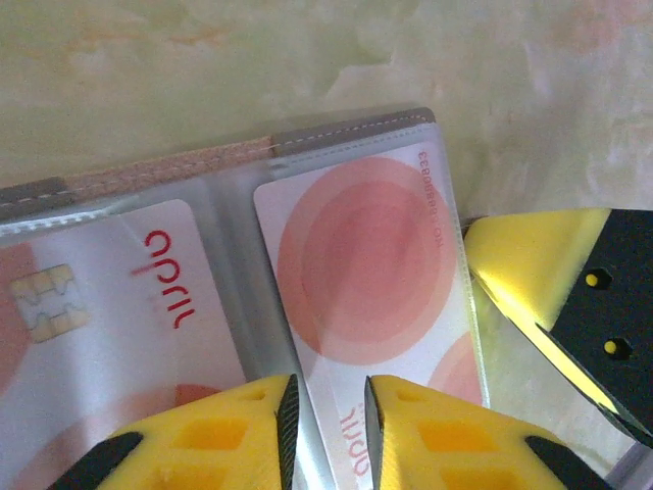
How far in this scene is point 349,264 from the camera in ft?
0.330

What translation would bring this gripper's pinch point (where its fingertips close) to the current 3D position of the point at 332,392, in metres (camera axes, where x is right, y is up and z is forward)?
(0.000, -0.008, 0.007)

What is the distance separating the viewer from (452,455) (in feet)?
0.190

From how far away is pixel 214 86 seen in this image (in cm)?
9.1

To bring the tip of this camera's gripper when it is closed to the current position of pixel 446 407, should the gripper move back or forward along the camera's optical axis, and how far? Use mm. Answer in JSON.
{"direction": "back", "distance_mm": 23}

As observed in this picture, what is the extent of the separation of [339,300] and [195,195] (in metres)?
0.042

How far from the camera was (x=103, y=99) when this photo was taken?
79 millimetres

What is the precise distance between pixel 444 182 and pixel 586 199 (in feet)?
0.384

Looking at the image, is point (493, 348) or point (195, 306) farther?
point (493, 348)

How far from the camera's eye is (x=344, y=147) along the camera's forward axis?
0.102 meters

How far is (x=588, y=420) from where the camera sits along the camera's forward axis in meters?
0.209

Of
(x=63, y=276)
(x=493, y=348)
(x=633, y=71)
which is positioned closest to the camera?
(x=63, y=276)

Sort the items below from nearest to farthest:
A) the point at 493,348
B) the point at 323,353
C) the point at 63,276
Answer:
the point at 63,276 < the point at 323,353 < the point at 493,348

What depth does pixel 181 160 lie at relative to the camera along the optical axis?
0.287ft

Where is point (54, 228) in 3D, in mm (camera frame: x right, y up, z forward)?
(-46, 3, 68)

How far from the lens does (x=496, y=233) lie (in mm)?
128

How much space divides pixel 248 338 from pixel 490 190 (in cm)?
10.8

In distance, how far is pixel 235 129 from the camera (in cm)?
9.4

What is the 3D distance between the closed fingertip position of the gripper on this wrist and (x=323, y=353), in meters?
0.005

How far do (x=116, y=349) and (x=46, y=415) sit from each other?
16mm

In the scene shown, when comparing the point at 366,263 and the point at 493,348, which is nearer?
the point at 366,263

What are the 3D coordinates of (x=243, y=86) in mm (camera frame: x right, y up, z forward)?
(-20, 38, 95)

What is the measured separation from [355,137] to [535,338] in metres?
0.083

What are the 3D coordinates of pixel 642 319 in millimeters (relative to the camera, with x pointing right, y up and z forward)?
(78, -18, 98)

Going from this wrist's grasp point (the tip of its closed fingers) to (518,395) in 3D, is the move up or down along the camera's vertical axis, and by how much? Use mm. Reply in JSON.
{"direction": "down", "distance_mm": 34}

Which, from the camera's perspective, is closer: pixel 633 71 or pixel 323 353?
pixel 323 353

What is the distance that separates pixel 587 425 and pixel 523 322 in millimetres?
137
